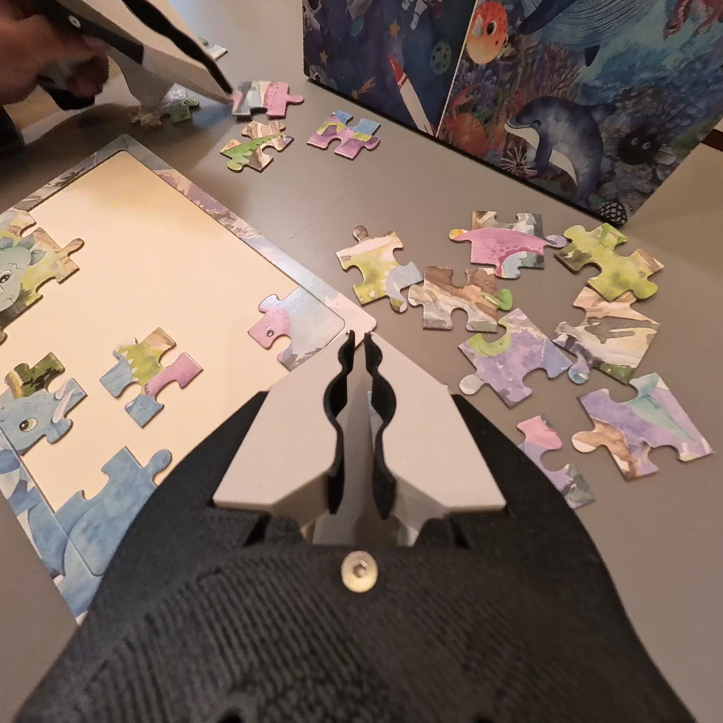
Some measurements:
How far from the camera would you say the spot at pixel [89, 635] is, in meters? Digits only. 0.046
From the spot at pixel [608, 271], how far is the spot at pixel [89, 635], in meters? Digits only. 0.265
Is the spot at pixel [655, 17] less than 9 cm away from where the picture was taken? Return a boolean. False
